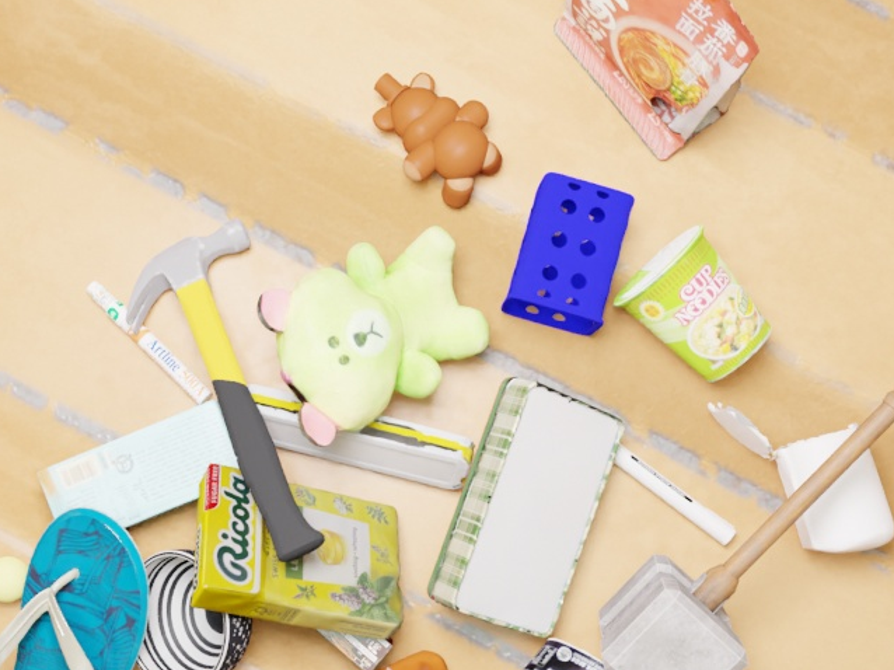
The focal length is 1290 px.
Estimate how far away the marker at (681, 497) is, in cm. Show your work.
Edges: (615, 454), (733, 539)
Real size parallel to the image plane ≈ 12.7 cm
Apparent size = √((733 - 615)² + (539 - 454)²) = 145 px
Depth = focal length · real size / apparent size = 1290 · 12.7 / 145 = 113.0 cm
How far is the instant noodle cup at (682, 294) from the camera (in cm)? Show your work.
Edges: (651, 258), (744, 364)
Real size parallel to the image plane ≈ 12.0 cm
Apparent size = √((744 - 651)² + (364 - 258)²) = 141 px
Depth = focal length · real size / apparent size = 1290 · 12.0 / 141 = 109.8 cm
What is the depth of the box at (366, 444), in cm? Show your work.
Edges: (260, 412), (470, 464)
Real size parallel to the image plane ≈ 18.7 cm
Apparent size = √((470 - 260)² + (464 - 412)²) = 216 px
Depth = focal length · real size / apparent size = 1290 · 18.7 / 216 = 111.7 cm
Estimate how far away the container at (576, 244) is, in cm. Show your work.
Edges: (590, 182), (549, 326)
Real size parallel to the image plane ≈ 13.0 cm
Apparent size = √((590 - 549)² + (326 - 182)²) = 150 px
Depth = focal length · real size / apparent size = 1290 · 13.0 / 150 = 111.8 cm
